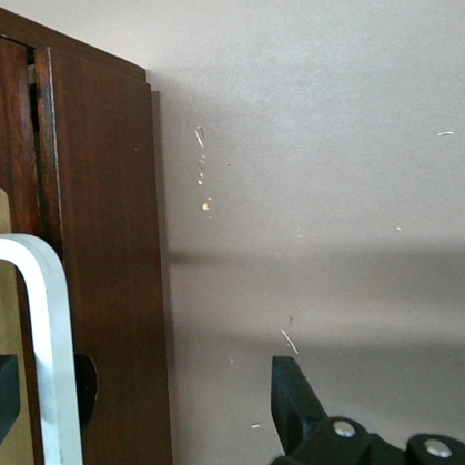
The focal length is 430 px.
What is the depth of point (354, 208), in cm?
25.0
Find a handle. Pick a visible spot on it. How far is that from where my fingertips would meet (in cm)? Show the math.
Where the fingertips would meet: pixel (146, 366), depth ~ 16.4 cm
Handle: pixel (50, 321), depth ~ 14.7 cm
Forward = object depth - fingertip depth = 14.7 - 16.4 = -1.7 cm
Right of the fingertips ~ -3.2 cm
Down from the fingertips ~ -2.2 cm
Distance = sqrt(forward**2 + right**2 + down**2) = sqrt((-1.7)**2 + (-3.2)**2 + (-2.2)**2) = 4.2 cm
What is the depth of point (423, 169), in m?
0.234
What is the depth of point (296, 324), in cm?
27.0
